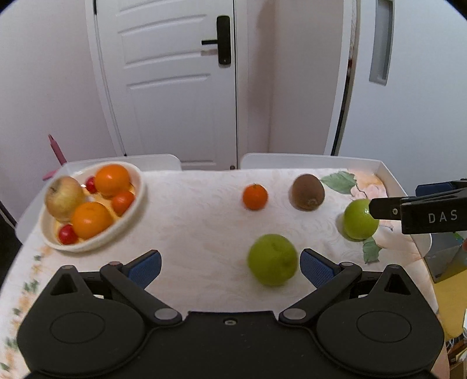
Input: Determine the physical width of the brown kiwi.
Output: 5.2 centimetres.
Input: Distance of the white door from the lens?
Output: 101.6 centimetres.
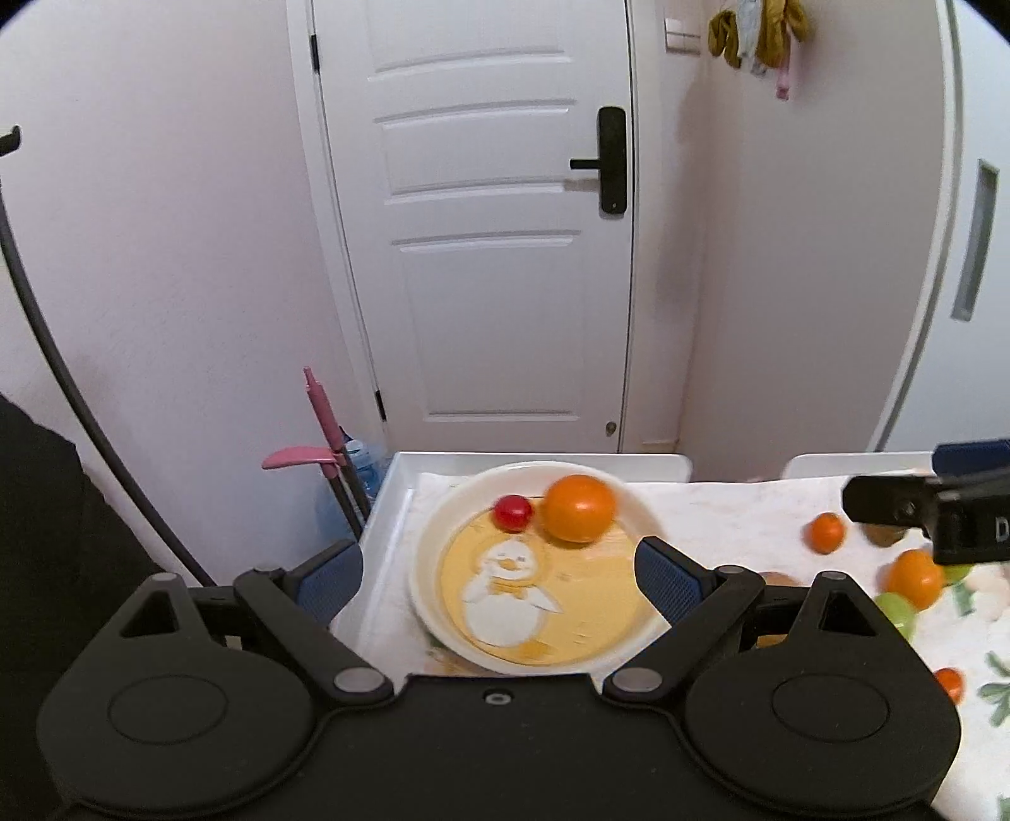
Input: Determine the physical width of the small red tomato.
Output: 3.2 centimetres.
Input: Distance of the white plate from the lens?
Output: 34.9 centimetres.
